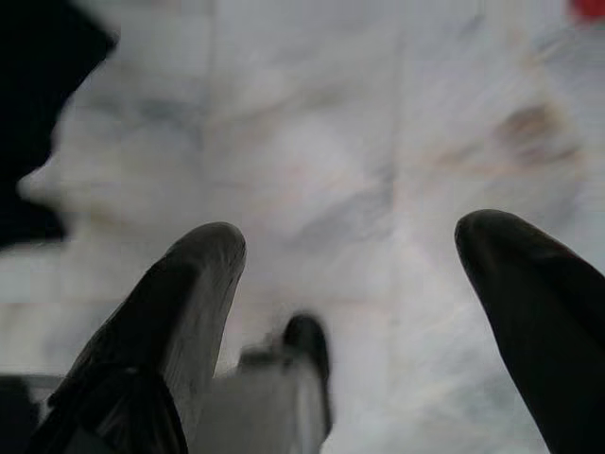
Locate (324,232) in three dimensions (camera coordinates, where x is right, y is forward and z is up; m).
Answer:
(0.038, 0.628, -0.014)

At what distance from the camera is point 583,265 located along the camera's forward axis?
0.069 metres

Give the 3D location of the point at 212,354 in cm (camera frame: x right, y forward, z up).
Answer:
(-1.8, 7.8, -2.7)

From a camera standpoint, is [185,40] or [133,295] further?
[185,40]

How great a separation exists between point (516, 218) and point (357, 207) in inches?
21.08

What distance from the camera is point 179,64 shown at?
829mm

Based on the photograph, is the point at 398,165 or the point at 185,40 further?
the point at 185,40

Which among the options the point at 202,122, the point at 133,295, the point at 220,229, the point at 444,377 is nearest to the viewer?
the point at 133,295

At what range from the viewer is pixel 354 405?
0.607 meters

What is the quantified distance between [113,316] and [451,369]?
2.082 feet

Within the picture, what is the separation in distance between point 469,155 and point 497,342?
23.49 inches

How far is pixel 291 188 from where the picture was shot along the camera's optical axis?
2.101 feet

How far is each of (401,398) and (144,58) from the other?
86.5cm

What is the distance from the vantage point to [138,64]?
84.7 cm

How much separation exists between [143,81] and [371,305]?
68.2 centimetres

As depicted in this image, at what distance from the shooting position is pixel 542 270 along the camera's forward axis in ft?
0.229

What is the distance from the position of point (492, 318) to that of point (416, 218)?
0.549 metres

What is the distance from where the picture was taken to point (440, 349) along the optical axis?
60.0 cm

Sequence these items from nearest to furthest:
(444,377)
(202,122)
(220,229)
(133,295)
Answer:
(133,295) → (220,229) → (444,377) → (202,122)

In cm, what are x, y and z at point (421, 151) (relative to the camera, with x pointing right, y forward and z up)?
(19.7, 62.3, 11.8)

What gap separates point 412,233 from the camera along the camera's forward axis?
2.019 feet

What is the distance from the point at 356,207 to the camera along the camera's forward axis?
0.625 meters

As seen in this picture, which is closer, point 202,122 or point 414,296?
point 414,296
